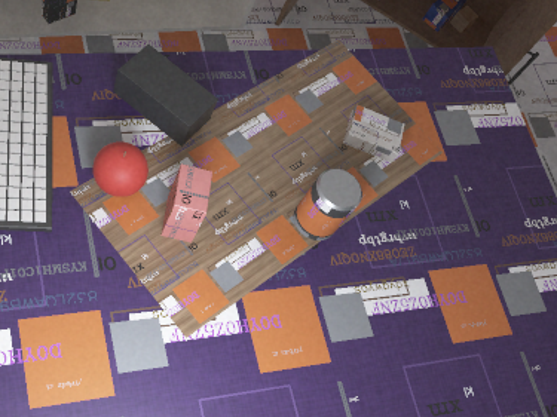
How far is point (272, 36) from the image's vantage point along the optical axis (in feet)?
8.036

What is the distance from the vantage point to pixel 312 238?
4.048ft

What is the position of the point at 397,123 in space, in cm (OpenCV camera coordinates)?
(20.5, -14.7, 138.1)

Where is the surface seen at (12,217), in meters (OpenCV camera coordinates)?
(-0.383, 0.012, 1.076)

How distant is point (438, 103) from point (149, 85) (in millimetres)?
566

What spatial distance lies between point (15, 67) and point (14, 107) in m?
0.076

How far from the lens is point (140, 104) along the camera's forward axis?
4.049ft

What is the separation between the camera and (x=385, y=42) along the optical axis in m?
2.594

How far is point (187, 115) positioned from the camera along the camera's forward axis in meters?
1.208

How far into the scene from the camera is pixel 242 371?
1.097 m

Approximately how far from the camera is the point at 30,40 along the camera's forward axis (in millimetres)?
2150

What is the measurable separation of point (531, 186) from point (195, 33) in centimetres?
125.1

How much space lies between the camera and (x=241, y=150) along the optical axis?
4.205ft

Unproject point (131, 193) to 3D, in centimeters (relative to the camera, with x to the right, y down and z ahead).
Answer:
(-22.1, -2.3, 113.7)

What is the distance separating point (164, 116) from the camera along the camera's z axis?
121.9cm
